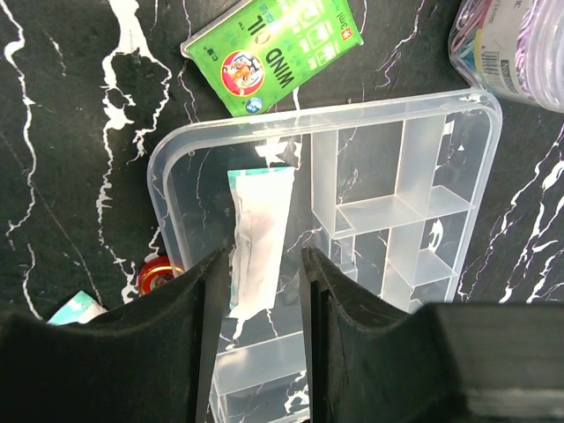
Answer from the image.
> Which one's nearer, the surface at (23,222) or the surface at (182,334)?
the surface at (182,334)
> Is the surface at (248,72) further back in the scene than the surface at (65,289)? True or false?
false
> Quick one: how much further out is the surface at (85,82) than the surface at (146,382) in cm?
6.4 centimetres
> Please report the distance between the lens and the surface at (9,288). (in cm)
15.5 centimetres
> Estimate how far the surface at (248,72) lies from the surface at (9,288) in the physical scene. (in cm)
14.4 centimetres
> What is the direct line distance between the surface at (23,222) and the surface at (146,382) in cm?
12.0 centimetres
